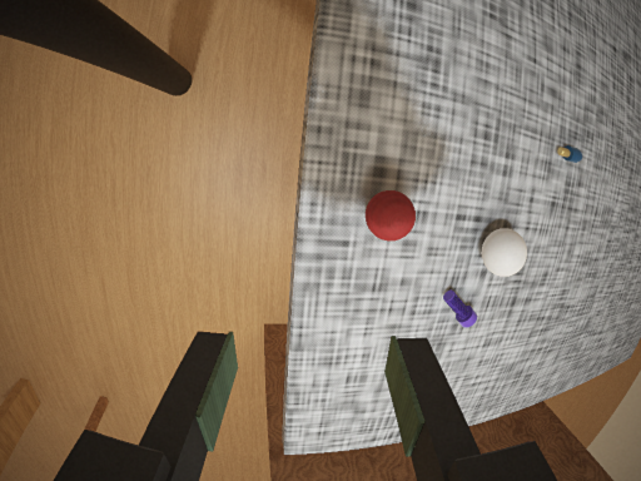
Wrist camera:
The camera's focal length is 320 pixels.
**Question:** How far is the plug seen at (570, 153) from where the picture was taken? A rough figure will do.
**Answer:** About 23 centimetres from the camera.

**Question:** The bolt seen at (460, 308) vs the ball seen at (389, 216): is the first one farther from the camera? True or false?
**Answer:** true

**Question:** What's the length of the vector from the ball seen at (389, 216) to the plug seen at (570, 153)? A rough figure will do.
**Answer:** Straight line: 22 centimetres.

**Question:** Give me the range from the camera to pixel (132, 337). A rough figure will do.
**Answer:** Roughly 103 centimetres from the viewpoint.

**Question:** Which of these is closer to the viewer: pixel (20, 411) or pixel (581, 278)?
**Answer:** Closer: pixel (581, 278)

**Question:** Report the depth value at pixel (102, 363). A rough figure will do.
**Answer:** The camera is 105 centimetres from pixel (102, 363).

